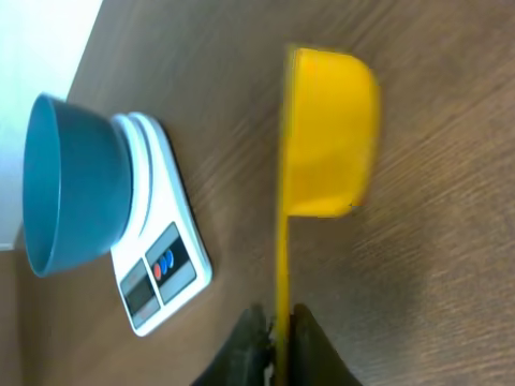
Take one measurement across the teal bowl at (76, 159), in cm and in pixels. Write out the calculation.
True size ≈ 14.0 cm
Edges: (77, 107), (77, 265)
Size in pixels = 265 − 107 = 158 px
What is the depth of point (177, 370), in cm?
33.4
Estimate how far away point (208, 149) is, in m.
0.309
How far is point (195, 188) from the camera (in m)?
0.321
